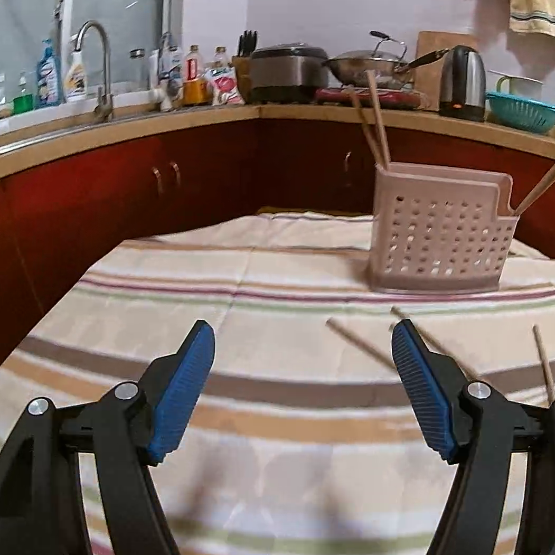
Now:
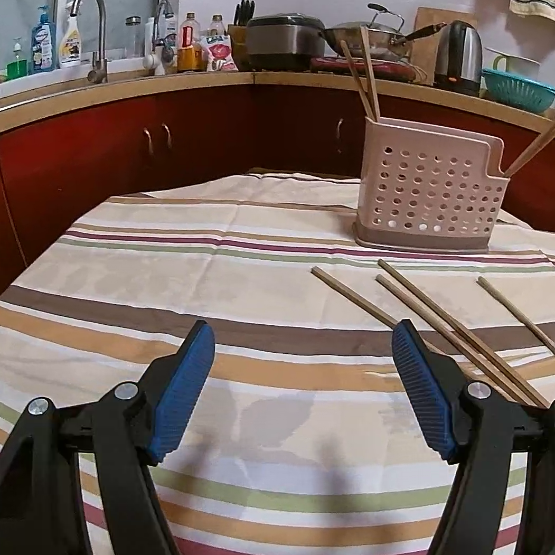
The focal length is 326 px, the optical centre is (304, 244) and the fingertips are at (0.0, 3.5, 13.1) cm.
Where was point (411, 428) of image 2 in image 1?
[426, 477]
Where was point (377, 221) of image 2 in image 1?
[390, 268]
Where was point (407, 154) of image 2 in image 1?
[418, 202]
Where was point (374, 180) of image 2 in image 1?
[386, 229]
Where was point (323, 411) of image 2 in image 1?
[338, 462]
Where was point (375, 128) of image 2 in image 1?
[386, 178]
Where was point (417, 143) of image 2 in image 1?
[428, 190]
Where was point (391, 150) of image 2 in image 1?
[402, 199]
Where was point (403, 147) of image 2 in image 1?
[413, 195]
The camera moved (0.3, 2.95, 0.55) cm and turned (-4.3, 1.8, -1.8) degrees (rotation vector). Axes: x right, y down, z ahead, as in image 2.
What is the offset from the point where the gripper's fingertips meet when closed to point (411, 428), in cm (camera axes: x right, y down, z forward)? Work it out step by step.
Match in image 1: (426, 477)
Lens distortion: too large to triangulate
Depth by eye ≈ 18.4 cm
Right of the camera ≈ 7.1 cm
Down from the camera ≈ 12.3 cm
From the fingertips = (right, down, depth) − fingertips = (7.1, 12.3, 18.4) − (0.0, 3.5, 13.1) = (7.1, 8.8, 5.3) cm
Between the fingers? no
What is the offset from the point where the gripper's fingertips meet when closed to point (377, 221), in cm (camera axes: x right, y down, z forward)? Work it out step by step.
Match in image 1: (390, 268)
Lens distortion: small
Corrected for the turn = (390, 268) rotated by (4.3, -1.8, 1.8) degrees = (378, 246)
Parallax in y = 246 − 221 = 25 px
Pixels from centre = 246 − 244 = 2 px
Depth = (focal length × move down − pixels from centre × move ahead) / parallax = (326 × 2.95 − 2 × 0.55) / 25 = (961.7 − 1.1) / 25 = 960.6 / 25 = 38.4 cm
Right of the camera = (x − centre x) × depth / focal length = (377 − 304) × 38.4 / 326 = 8.6 cm
Down from the camera = (y − centre y) × depth / focal length = (221 − 244) × 38.4 / 326 = -2.7 cm
From the fingertips = (right, down, depth) − fingertips = (8.6, -2.7, 38.4) − (0.0, 3.5, 13.1) = (8.6, -6.2, 25.3) cm
Between the fingers? no
